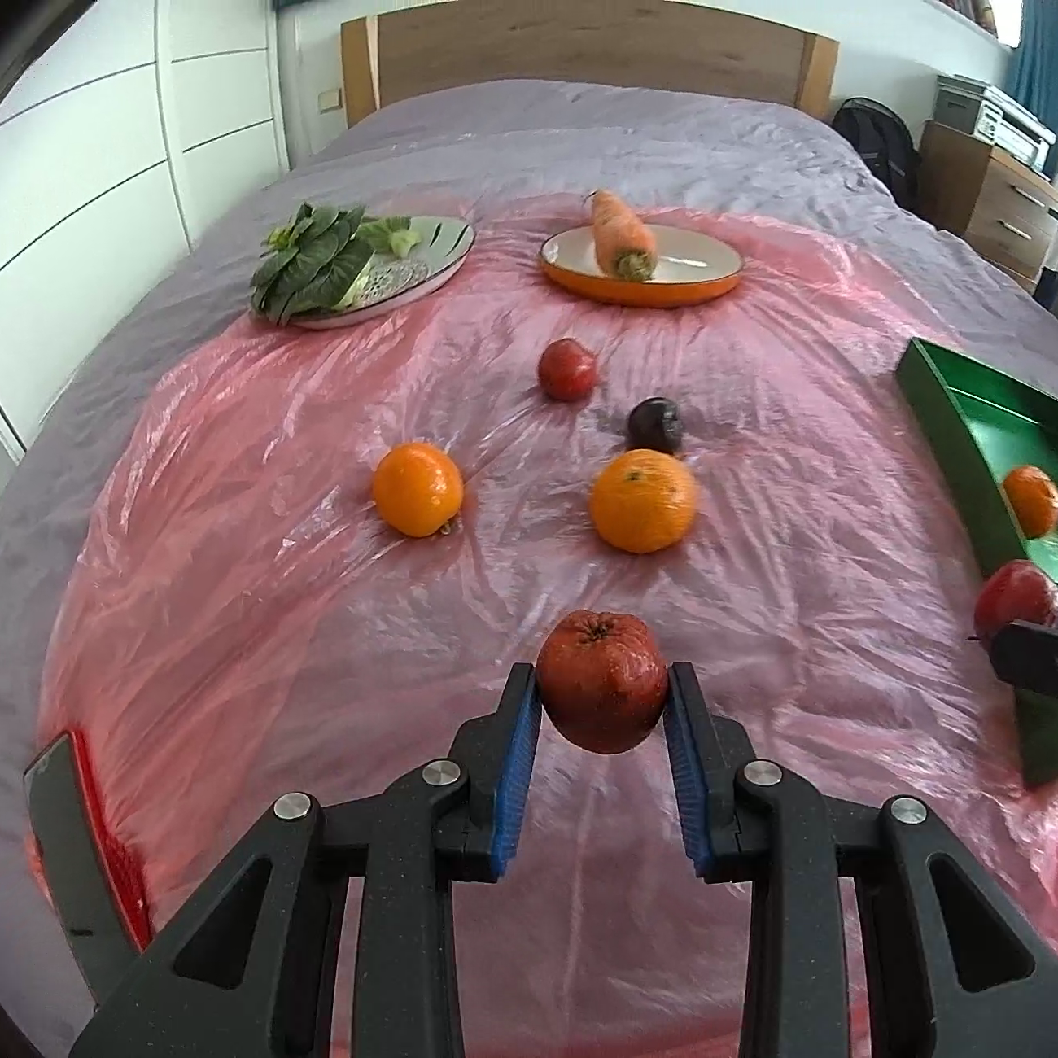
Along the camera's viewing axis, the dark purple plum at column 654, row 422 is 0.24 metres out.
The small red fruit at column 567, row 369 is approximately 0.03 metres in width.
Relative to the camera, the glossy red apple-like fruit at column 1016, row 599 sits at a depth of 0.11 metres.
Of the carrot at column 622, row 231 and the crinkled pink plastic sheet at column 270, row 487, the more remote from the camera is the carrot.
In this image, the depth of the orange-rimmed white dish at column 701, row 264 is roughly 0.38 metres.
